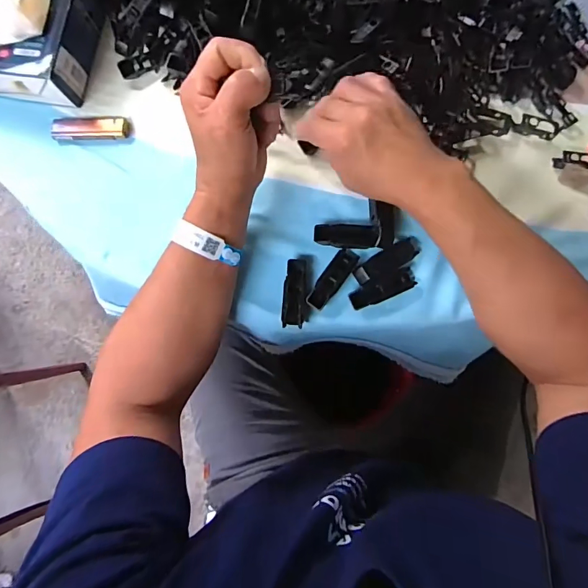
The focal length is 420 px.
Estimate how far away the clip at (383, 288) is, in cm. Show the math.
Opposite edges: (350, 302), (414, 276)
True size: about 6.8 cm
Apparent size = sqrt((414 - 350)^2 + (302 - 276)^2) = 69 px
Distance from the camera = focal length * true size / apparent size = 420 * 6.8 / 69 = 41.4 cm
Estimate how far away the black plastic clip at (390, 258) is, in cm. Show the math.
Opposite edges: (356, 280), (418, 243)
True size: about 7.1 cm
Apparent size = sqrt((418 - 356)^2 + (280 - 243)^2) = 72 px
Distance from the camera = focal length * true size / apparent size = 420 * 7.1 / 72 = 41.4 cm
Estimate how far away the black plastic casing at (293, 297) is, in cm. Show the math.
Opposite edges: (296, 258), (292, 325)
True size: about 6.7 cm
Apparent size = sqrt((296 - 292)^2 + (325 - 258)^2) = 67 px
Distance from the camera = focal length * true size / apparent size = 420 * 6.7 / 67 = 42.0 cm
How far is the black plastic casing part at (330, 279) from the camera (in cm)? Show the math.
Opposite edges: (353, 252), (311, 306)
True size: about 6.7 cm
Apparent size = sqrt((353 - 311)^2 + (306 - 252)^2) = 68 px
Distance from the camera = focal length * true size / apparent size = 420 * 6.7 / 68 = 41.4 cm
